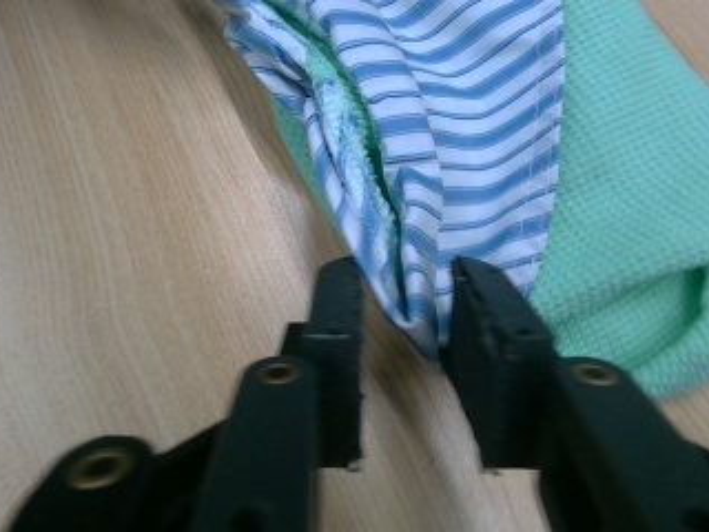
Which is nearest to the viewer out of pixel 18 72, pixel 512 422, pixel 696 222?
pixel 512 422

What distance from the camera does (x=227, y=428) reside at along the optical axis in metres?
0.058

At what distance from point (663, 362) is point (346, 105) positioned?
0.105 meters

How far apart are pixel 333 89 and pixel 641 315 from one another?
0.099m

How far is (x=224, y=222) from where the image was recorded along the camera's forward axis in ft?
0.448

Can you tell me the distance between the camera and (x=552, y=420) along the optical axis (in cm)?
6.9

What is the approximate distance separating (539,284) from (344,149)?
5.3 cm

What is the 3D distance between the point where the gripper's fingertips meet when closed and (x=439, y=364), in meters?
0.024

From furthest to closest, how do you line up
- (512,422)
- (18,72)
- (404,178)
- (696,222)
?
(18,72) > (696,222) > (404,178) > (512,422)

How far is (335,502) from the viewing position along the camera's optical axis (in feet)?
0.367

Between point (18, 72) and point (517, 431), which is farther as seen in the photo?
point (18, 72)

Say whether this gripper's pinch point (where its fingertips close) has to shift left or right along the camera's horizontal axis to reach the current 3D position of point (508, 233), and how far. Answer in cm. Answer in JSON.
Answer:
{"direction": "right", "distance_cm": 2.4}

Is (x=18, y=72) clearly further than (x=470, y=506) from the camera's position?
Yes

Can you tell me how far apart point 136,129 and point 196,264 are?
0.049 m

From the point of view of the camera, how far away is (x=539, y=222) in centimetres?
10.8

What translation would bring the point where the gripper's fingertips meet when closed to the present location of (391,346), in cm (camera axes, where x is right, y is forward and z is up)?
(-0.2, 1.4, -1.5)

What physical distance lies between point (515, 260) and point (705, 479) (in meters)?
0.061

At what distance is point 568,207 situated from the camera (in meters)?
0.118

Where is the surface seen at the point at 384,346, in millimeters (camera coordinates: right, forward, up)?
(8, 126, -21)

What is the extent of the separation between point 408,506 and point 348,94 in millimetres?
98

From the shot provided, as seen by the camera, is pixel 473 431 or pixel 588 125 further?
pixel 588 125

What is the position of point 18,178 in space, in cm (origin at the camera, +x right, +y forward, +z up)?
(-9.5, 13.8, 2.5)

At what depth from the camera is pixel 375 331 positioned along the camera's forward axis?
0.126 meters

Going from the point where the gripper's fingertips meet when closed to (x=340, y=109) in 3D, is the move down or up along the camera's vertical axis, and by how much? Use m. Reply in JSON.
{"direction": "up", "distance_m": 0.042}

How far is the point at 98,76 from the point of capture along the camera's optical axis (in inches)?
6.00

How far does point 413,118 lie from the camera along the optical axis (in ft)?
0.346

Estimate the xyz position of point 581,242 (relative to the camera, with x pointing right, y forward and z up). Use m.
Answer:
(0.056, 0.117, 0.006)
